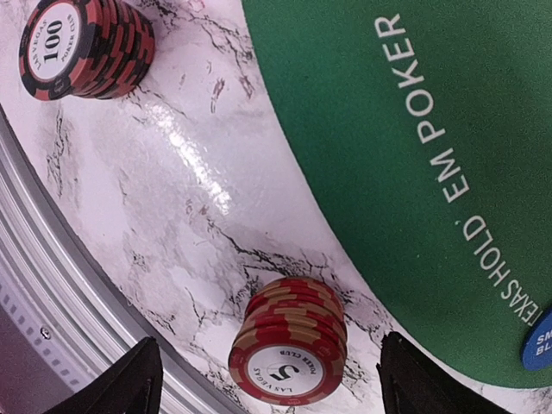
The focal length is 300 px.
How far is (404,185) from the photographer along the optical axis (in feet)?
0.32

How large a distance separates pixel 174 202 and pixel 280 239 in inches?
1.75

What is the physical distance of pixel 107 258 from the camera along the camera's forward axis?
12.9cm

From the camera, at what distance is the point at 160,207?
11.7cm

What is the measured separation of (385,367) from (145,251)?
10.9cm

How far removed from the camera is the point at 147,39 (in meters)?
0.09

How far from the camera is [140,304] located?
13.3 cm

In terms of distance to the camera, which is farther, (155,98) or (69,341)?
(69,341)

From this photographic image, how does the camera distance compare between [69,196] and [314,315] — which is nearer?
[314,315]

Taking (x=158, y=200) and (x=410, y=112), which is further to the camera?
(x=158, y=200)

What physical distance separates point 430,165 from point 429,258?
3.7 cm

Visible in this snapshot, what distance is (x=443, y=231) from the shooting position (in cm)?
10.0

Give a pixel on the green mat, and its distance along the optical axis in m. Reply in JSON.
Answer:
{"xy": [414, 112], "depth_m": 0.091}

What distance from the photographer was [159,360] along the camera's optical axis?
0.313 ft

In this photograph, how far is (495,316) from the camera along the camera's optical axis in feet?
0.35

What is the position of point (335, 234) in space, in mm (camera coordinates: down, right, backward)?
(11, 25, -107)

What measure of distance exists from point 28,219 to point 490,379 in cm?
28.2

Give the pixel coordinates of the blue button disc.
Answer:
(538,341)

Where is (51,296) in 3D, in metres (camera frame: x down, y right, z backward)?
(0.058, -0.139, -0.149)
